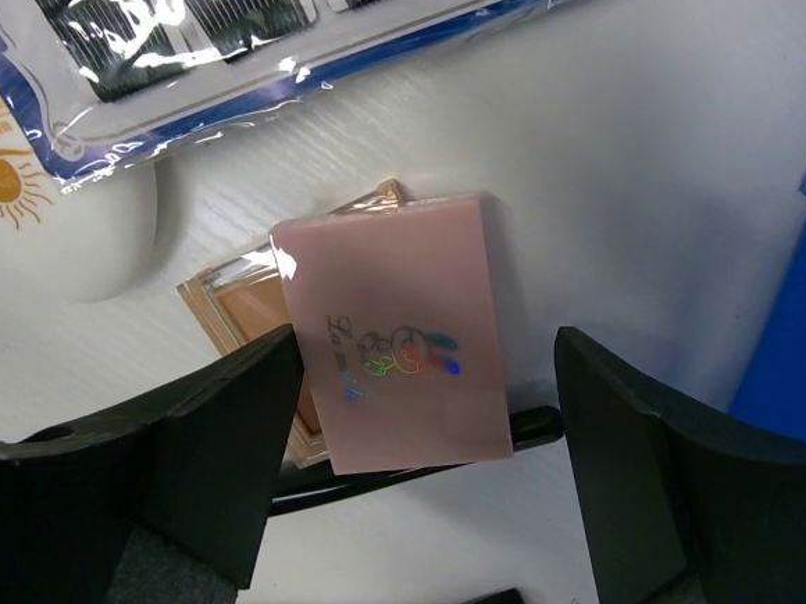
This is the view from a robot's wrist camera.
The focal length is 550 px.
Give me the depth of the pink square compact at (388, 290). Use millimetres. 136 mm
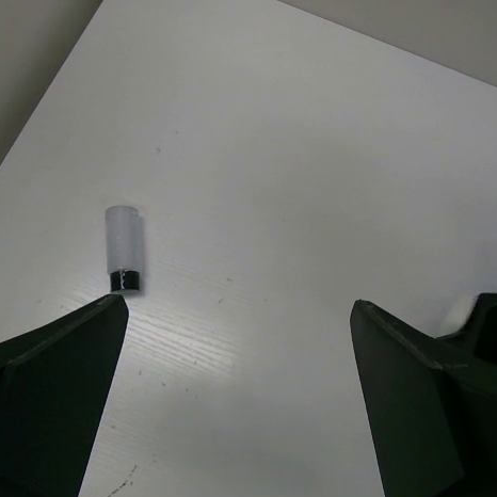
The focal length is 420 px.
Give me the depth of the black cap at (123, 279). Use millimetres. 425 mm
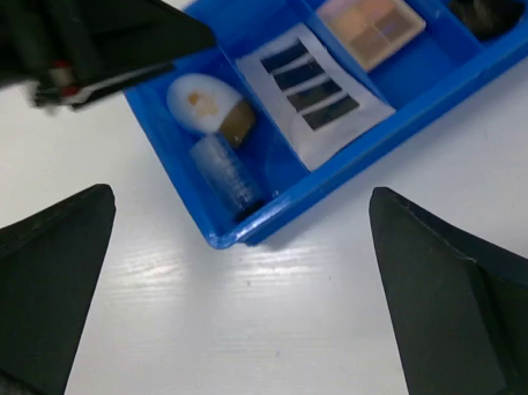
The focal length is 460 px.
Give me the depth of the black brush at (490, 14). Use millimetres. 393 mm
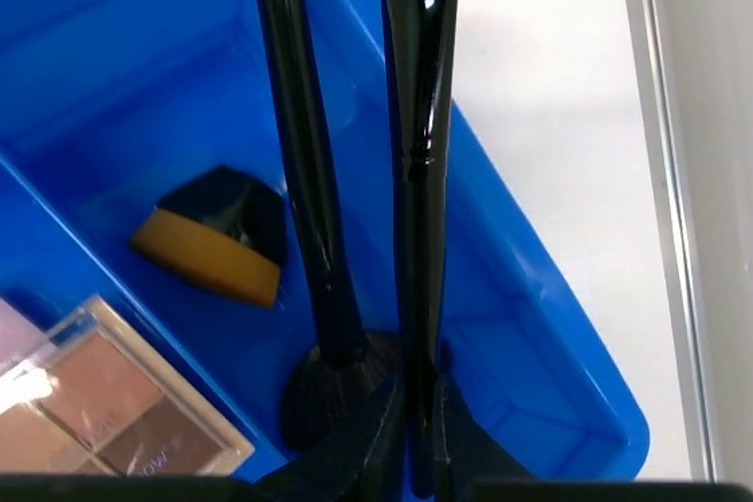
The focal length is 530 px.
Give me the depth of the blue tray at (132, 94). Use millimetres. 169 mm
